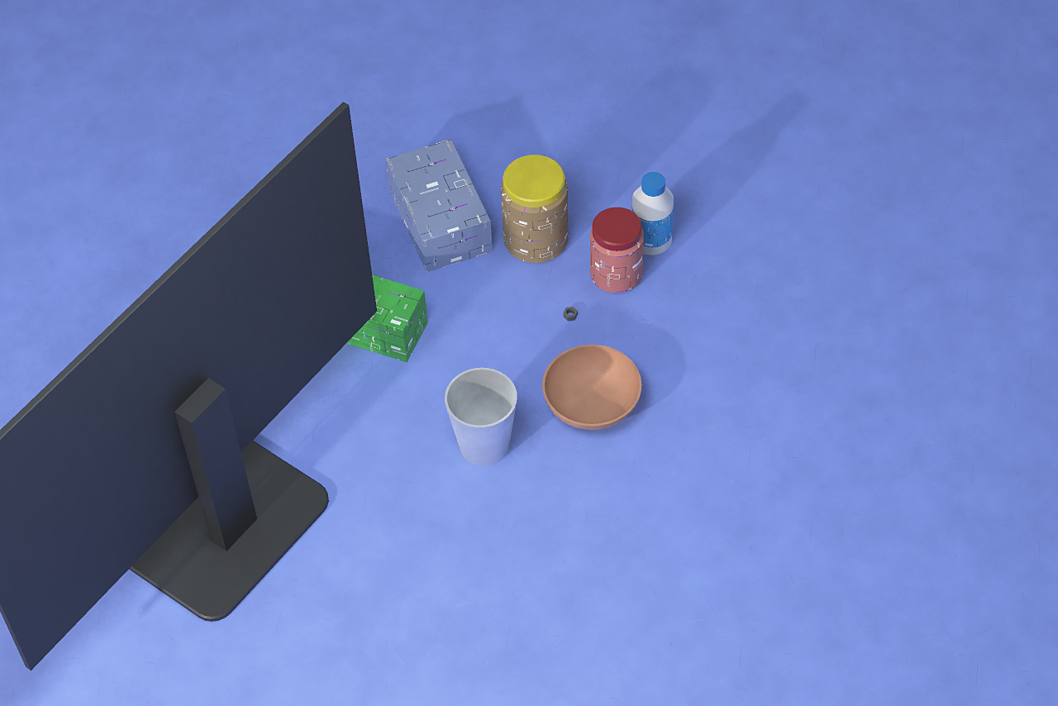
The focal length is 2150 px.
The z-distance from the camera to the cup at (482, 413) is 2.6 m.
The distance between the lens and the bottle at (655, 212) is 2.7 m.
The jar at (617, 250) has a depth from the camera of 2.7 m.
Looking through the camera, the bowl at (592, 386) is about 2.7 m away.
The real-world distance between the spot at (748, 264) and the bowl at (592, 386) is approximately 0.3 m.
